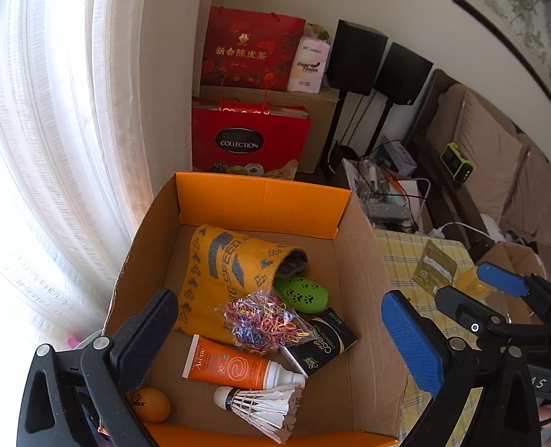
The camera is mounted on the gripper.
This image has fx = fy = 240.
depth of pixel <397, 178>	83 cm
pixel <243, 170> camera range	63 cm
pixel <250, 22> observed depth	42 cm
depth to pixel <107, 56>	14 cm
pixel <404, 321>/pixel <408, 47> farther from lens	pixel <408, 47>
